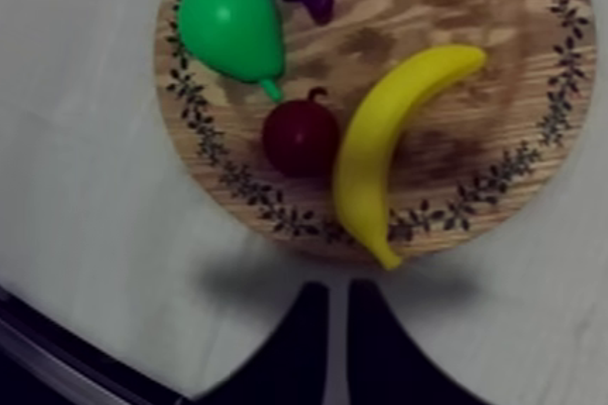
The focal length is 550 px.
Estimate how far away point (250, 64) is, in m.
0.34
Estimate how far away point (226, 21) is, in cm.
31.3
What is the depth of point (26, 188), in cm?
37.7
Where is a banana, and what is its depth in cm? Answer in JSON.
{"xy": [443, 64], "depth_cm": 32.3}
